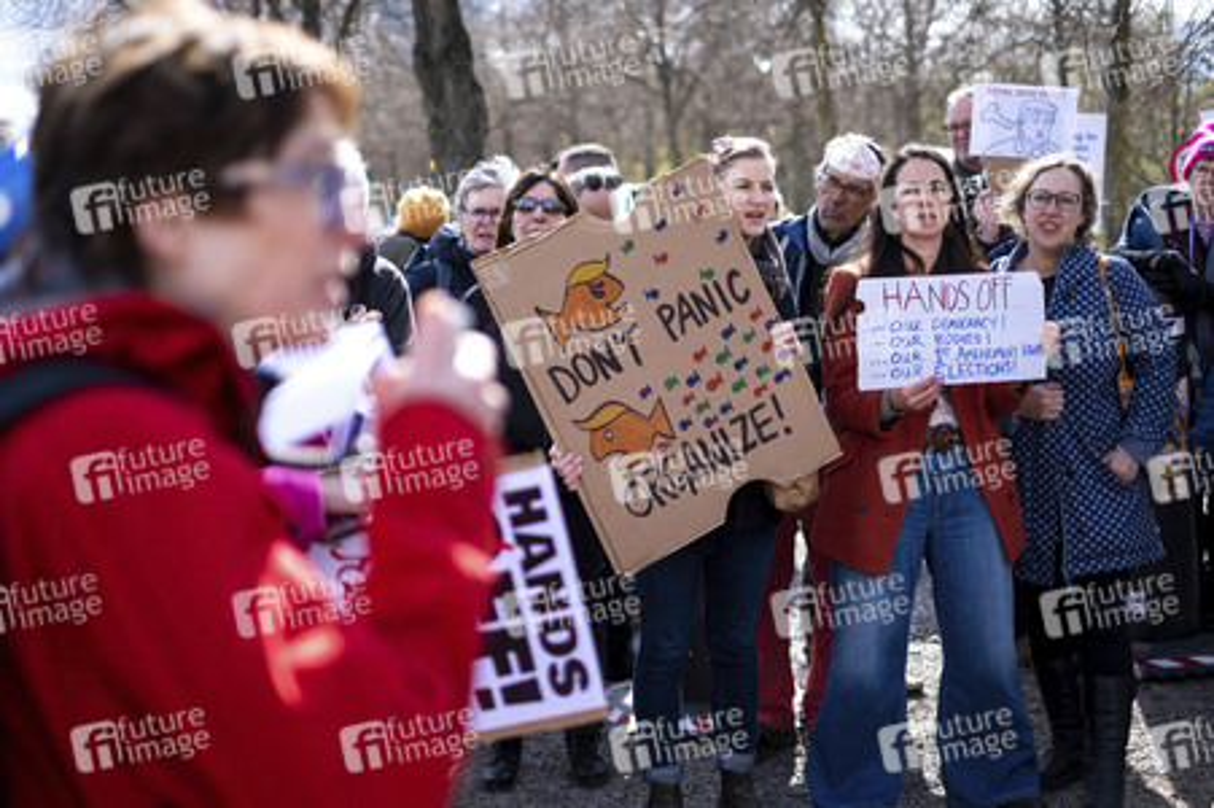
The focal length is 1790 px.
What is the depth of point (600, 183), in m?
5.70
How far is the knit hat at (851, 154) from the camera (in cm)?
502.0
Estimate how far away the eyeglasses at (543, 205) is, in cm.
502.0
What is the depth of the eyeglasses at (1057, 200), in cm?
461.6
